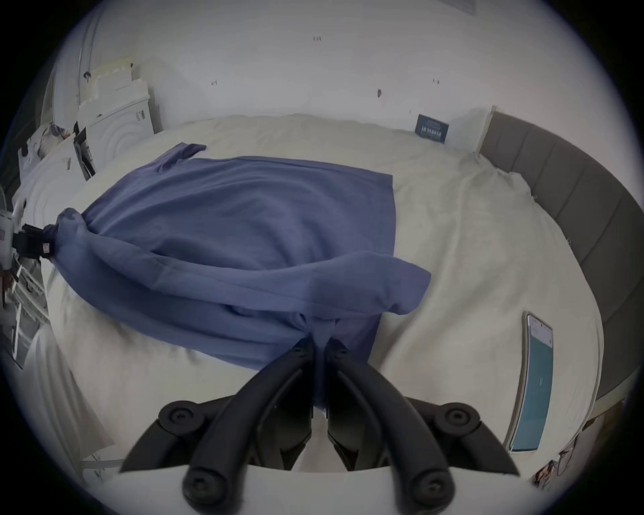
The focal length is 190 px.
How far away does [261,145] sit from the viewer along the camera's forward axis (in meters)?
0.36

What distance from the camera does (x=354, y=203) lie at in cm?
22.1

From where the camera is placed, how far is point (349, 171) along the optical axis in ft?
0.89

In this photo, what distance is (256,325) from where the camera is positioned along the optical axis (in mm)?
125

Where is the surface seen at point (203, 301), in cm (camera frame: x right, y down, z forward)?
(-9.7, 3.6, 13.3)

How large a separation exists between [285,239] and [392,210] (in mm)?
136

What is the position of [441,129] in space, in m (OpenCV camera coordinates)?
(0.627, -0.676, 0.724)

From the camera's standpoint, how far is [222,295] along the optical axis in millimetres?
131

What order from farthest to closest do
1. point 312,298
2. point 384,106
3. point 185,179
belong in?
1. point 384,106
2. point 185,179
3. point 312,298

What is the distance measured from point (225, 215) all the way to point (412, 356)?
231mm

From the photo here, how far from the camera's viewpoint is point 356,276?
129mm

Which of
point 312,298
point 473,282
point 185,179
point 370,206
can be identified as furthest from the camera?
point 185,179

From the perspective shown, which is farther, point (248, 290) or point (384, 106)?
point (384, 106)

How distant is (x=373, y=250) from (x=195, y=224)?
19.5 centimetres

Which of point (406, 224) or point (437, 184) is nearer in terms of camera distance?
point (406, 224)

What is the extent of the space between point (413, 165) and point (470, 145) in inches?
33.41

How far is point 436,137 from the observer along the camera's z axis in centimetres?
76.4

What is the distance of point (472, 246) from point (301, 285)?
22.0 cm

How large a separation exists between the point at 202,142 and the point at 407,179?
54.7 cm

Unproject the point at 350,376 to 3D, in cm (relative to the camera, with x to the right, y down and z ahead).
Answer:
(1.1, 4.8, 6.7)

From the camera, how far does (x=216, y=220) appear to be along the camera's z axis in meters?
0.19

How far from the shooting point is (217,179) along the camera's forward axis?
9.79 inches

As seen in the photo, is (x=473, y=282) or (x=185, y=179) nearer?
(x=473, y=282)
